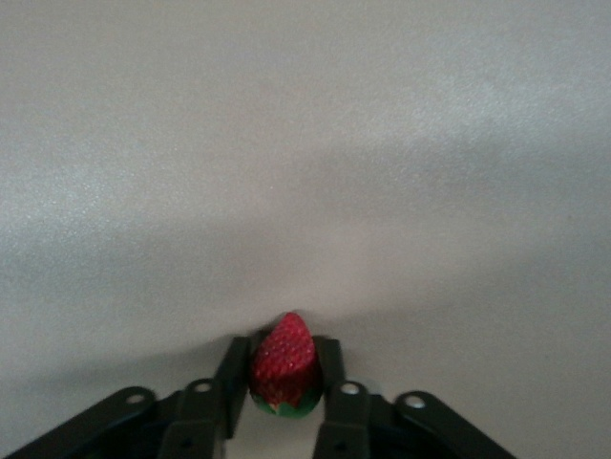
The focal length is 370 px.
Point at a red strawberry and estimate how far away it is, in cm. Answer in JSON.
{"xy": [283, 361], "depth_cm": 13.9}
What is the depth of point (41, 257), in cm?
15.4
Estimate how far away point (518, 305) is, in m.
0.160
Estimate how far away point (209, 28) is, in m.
0.144
